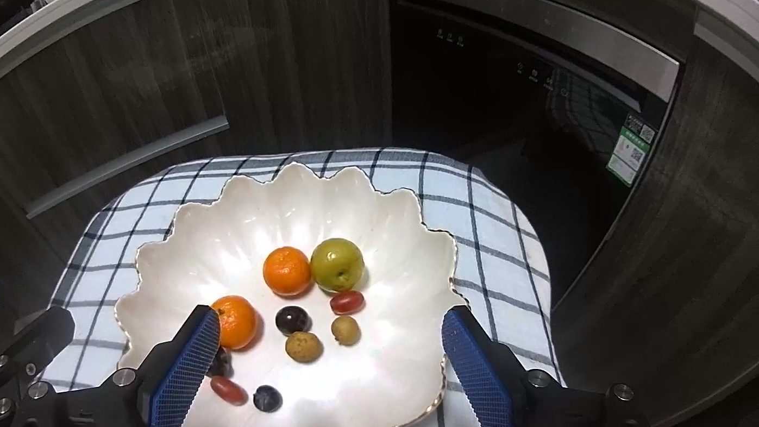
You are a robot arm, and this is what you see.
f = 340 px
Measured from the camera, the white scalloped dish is 0.209 meters away.
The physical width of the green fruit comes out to 0.046 meters.
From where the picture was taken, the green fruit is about 0.275 meters away.
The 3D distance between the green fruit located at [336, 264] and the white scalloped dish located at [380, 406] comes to 0.120 meters.
